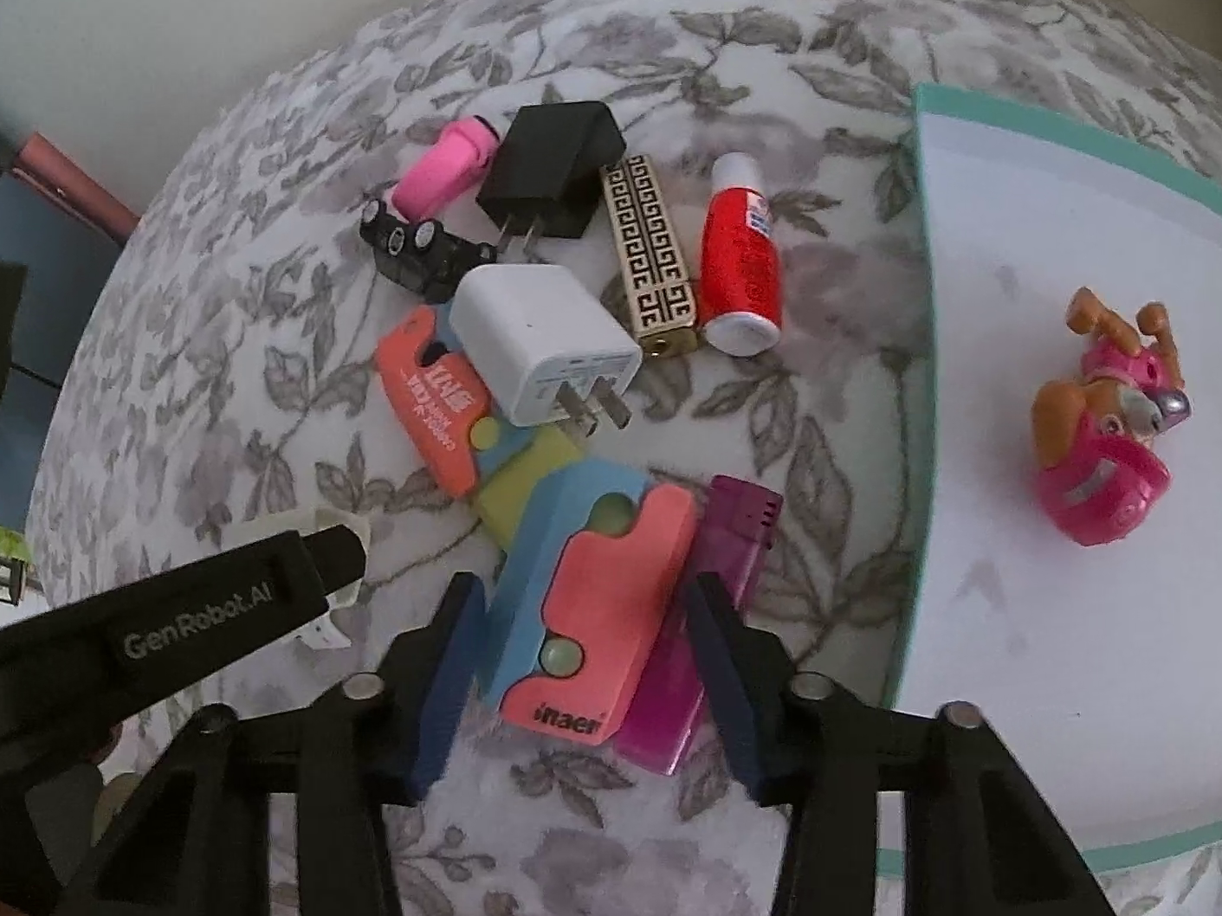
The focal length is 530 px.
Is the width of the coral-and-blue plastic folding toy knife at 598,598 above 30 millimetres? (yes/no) Yes.
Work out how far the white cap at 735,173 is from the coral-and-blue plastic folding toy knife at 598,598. 139 millimetres.
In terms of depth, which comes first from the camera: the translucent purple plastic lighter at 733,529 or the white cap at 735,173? The translucent purple plastic lighter.
